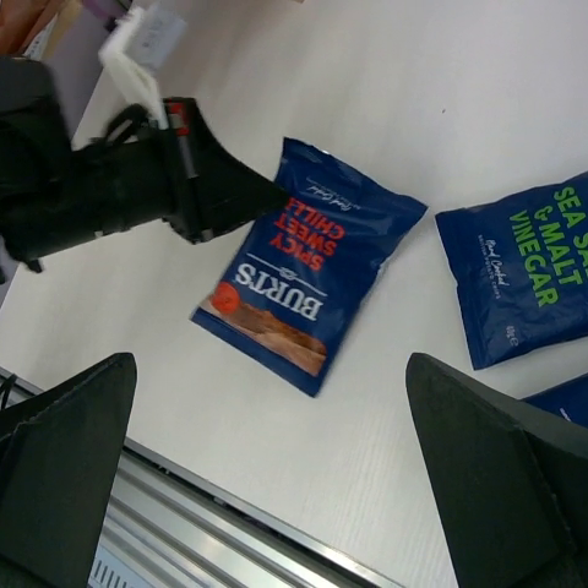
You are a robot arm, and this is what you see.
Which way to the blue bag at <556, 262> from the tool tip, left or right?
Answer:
right
